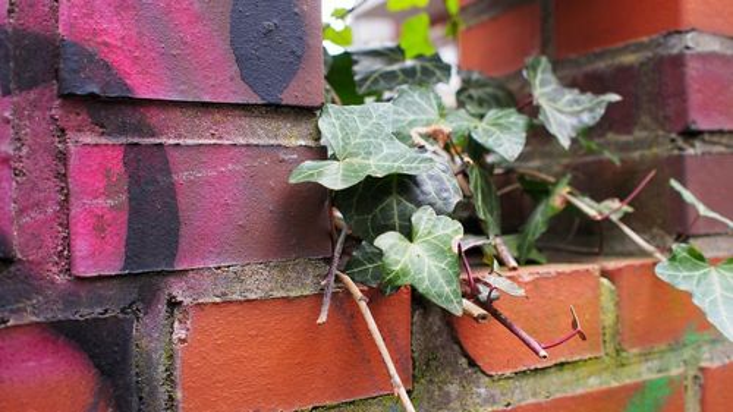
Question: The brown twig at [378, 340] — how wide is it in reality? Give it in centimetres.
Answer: 0.4 cm

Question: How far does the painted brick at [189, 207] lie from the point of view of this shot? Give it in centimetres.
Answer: 47.1 cm

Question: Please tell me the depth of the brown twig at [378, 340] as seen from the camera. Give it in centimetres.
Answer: 49.2 cm

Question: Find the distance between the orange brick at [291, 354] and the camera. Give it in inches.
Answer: 19.3 in

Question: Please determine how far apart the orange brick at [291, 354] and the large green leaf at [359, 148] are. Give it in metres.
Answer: 0.101 m

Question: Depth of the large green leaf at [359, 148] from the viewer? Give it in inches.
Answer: 19.8 in

